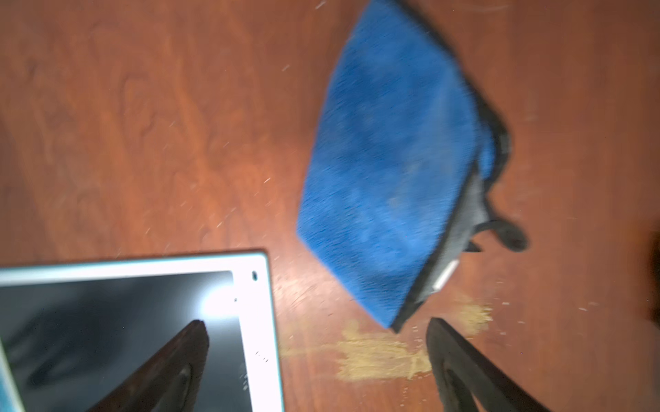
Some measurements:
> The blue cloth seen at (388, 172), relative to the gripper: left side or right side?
right
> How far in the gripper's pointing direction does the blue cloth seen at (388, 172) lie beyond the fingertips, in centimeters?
7.9
